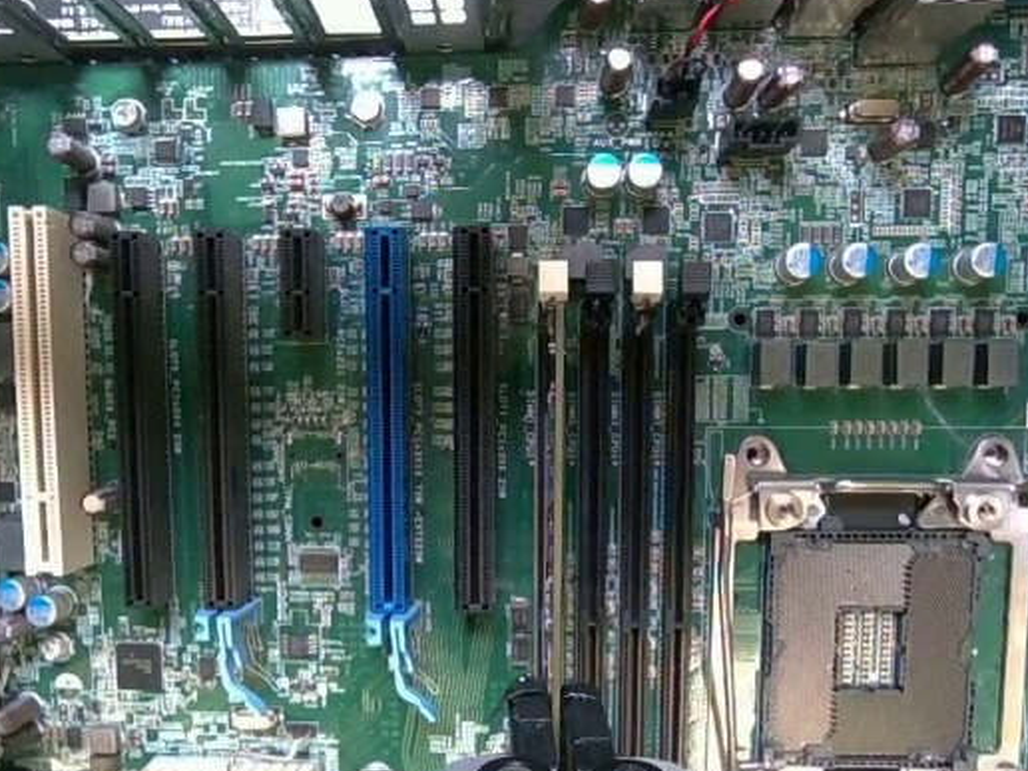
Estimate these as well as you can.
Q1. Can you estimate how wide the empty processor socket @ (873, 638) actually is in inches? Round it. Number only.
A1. 2

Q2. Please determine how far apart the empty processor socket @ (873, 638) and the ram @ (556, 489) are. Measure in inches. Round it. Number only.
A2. 3

